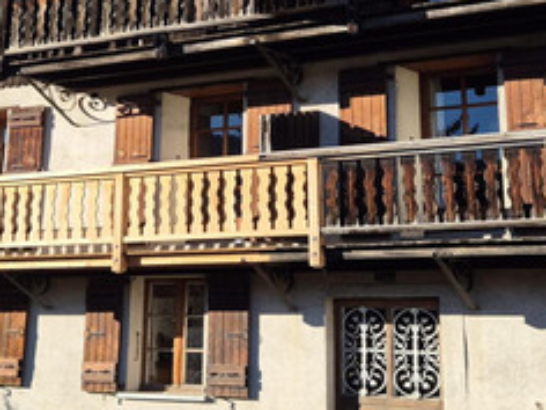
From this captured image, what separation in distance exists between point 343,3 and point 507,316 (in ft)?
12.9

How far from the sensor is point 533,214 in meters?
10.1

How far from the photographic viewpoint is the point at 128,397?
12789mm

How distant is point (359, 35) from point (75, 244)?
4.34 m

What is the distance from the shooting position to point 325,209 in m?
11.0

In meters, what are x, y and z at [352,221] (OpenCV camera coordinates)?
(0.86, 0.16, 10.93)

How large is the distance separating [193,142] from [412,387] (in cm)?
454

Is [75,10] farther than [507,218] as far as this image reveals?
Yes

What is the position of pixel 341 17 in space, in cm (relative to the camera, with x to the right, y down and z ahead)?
(80, -222, 1172)

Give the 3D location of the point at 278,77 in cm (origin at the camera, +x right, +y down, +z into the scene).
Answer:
(7, -165, 1279)

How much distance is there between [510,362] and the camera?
1097 cm

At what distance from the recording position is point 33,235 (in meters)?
12.6

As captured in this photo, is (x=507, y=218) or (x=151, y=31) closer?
(x=507, y=218)

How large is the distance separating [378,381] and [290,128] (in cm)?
319

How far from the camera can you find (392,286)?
1172 cm

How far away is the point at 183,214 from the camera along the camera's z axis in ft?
38.5

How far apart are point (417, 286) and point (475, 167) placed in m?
1.64

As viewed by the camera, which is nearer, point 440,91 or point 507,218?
point 507,218

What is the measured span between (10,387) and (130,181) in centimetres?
360

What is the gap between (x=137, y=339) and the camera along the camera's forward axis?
13153 millimetres

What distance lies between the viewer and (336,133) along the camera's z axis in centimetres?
1236
